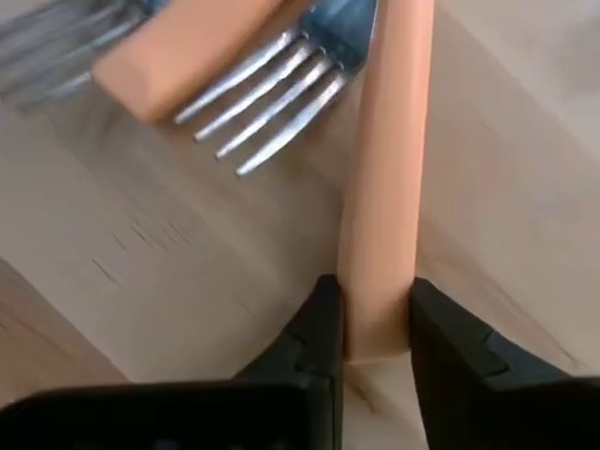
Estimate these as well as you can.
For this image, determine the depth of pixel (556, 274). Use cm. Tell me briefly.
The image puts pixel (556, 274) at a depth of 9.8 centimetres.
Which one is more in the foreground, pixel (447, 413) or the orange-handled fork at (382, 175)? Answer in a sentence.
In this photo, of pixel (447, 413) and the orange-handled fork at (382, 175), the one closer to the camera is pixel (447, 413).
Guess how far pixel (461, 54) is from the lens. Use cm. Answer in a sentence.
From where the picture was taken, pixel (461, 54) is about 9.9 centimetres away.
Please report the distance between the lens and pixel (389, 331). Use cm. Tell me briefly.
The image puts pixel (389, 331) at a depth of 9.2 centimetres.
Compute the depth of pixel (66, 172) in camera coordinates. Use cm. Tell me briefly.
Along the camera's viewing axis, pixel (66, 172) is 10.3 centimetres out.
